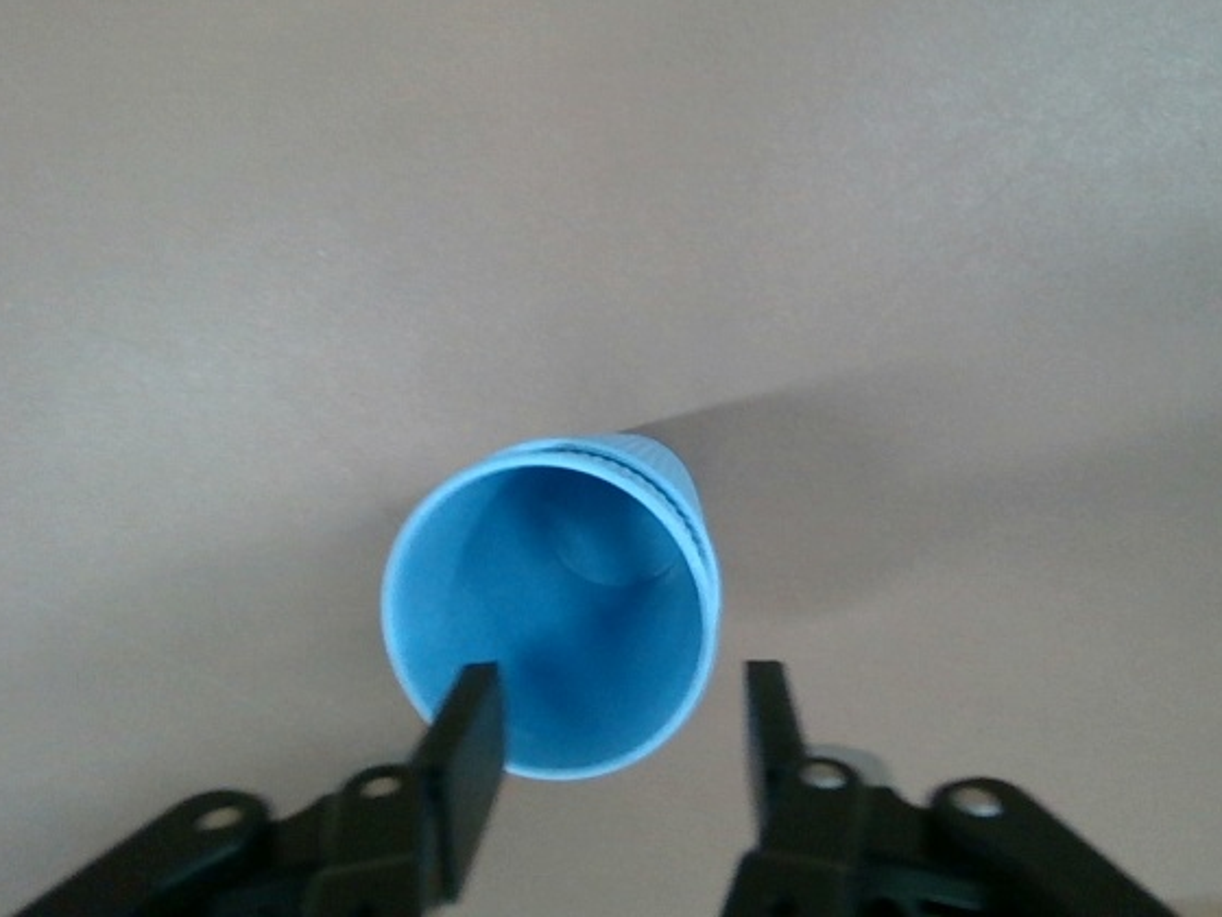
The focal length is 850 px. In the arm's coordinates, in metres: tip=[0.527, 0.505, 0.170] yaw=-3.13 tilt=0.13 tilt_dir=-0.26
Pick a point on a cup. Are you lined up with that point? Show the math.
Cup: pixel (546, 623)
Going straight down, the gripper lands at: (701, 516)
Gap right in the image ≈ -0.041 m
Gap up in the image ≈ -0.018 m
Image right, in the arm's axes = (cos(yaw), sin(yaw)) = (cos(-3.13), sin(-3.13)) = (-1.000, -0.012)
Image up, in the arm's axes = (-sin(yaw), cos(yaw)) = (0.012, -1.000)
Move = gap right × image right + gap up × image up = -0.041 × (-1.000, -0.012) + (-0.018) × (0.012, -1.000) = (0.041, 0.018) m
Target = tip + move = (0.527, 0.505) + (0.041, 0.018) = (0.568, 0.523) m
Distance to move = √(0.041² + 0.018²) = 0.045 m
Lined up (within 0.02 m)? 0.045 ≥ 0.02, so no
